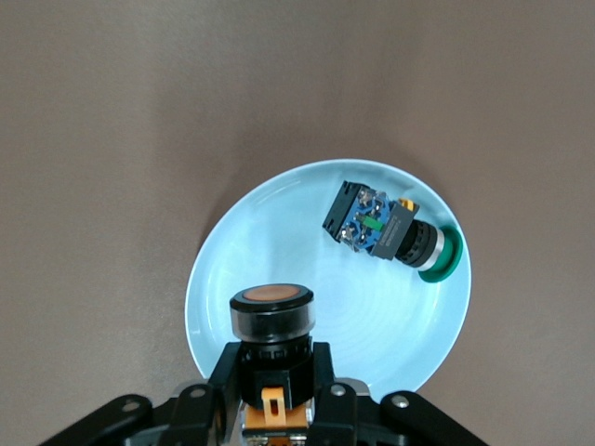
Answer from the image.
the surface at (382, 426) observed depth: 106 mm
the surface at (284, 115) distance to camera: 207 mm
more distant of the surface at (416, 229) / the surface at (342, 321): the surface at (342, 321)
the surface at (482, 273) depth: 265 mm
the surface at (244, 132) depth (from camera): 205 mm
